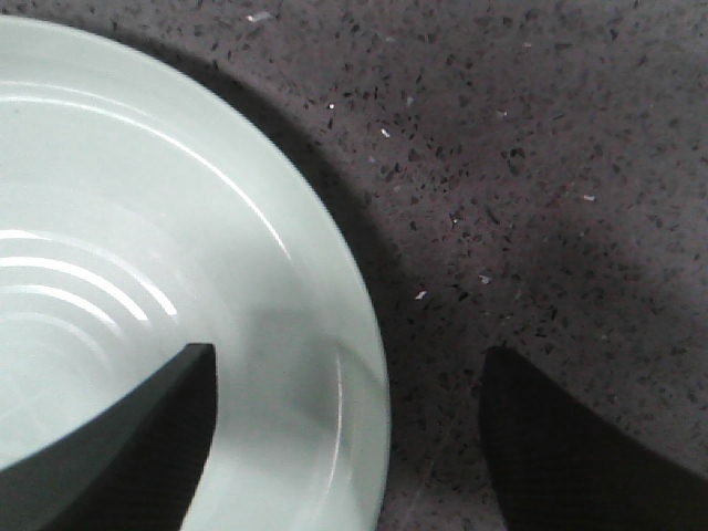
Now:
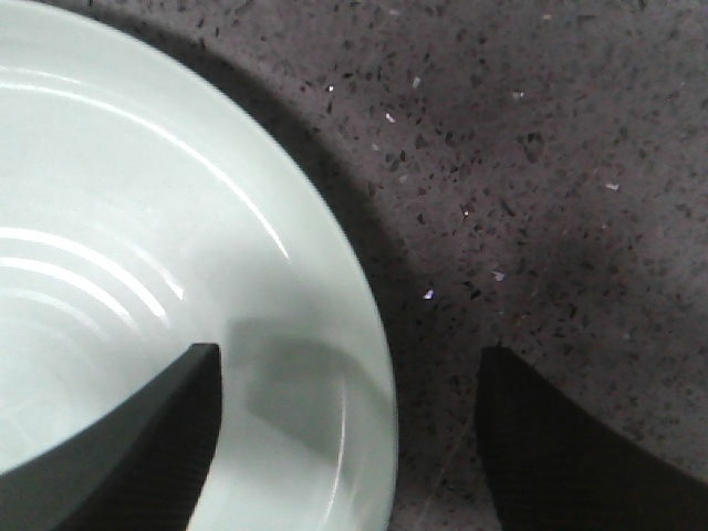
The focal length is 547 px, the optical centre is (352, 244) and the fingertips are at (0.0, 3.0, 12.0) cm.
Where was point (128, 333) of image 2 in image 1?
[140, 328]
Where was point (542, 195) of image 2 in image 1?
[524, 205]
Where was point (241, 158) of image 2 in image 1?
[249, 167]
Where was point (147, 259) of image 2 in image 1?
[159, 259]
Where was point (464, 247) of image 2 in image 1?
[452, 252]
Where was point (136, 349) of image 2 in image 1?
[147, 343]
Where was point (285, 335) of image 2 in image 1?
[287, 331]
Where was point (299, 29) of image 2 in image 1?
[303, 53]
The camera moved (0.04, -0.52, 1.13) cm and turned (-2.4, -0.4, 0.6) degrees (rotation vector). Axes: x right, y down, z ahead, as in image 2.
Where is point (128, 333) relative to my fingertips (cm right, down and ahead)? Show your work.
Match in image 1: (140, 328)
Lens distortion: small
With the camera's turn undone = (140, 328) rotated by (2.4, 0.4, -0.6) degrees = (146, 307)
Disparity in y = 307 - 333 = -26 px
Pixels from centre = 307 - 244 = 63 px
Depth = (focal length * move down - pixels from centre * move ahead) / disparity = (547 * (-0.52) - 63 * 1.13) / (-26) = (-284.44 - 71.19) / (-26) = -355.63 / (-26) = 13.7 cm
Right of the camera = (x - centre x) * depth / focal length = (128 - 352) * 13.7 / 547 = -5.6 cm
Down from the camera = (y - centre y) * depth / focal length = (333 - 244) * 13.7 / 547 = 2.2 cm
From the fingertips = (right, down, depth) - fingertips = (-5.6, 2.2, 13.7) - (0.0, 3.0, 12.0) = (-5.6, -0.8, 1.7) cm
Is that point where the fingertips would close? no
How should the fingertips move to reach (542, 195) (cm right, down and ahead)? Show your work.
Match in image 1: (524, 205)
Lens distortion: small
With the camera's turn undone = (524, 205) rotated by (2.4, 0.4, -0.6) degrees = (528, 180)
Disparity in y = 180 - 195 = -15 px
Pixels from centre = 180 - 244 = -64 px
Depth = (focal length * move down - pixels from centre * move ahead) / disparity = (547 * (-0.52) - (-64) * 1.13) / (-15) = (-284.44 - (-72.32)) / (-15) = -212.12 / (-15) = 14.1 cm
Right of the camera = (x - centre x) * depth / focal length = (542 - 352) * 14.1 / 547 = 4.9 cm
Down from the camera = (y - centre y) * depth / focal length = (195 - 244) * 14.1 / 547 = -1.3 cm
From the fingertips = (right, down, depth) - fingertips = (4.9, -1.3, 14.1) - (0.0, 3.0, 12.0) = (4.9, -4.3, 2.1) cm
Is that point where the fingertips would close? no
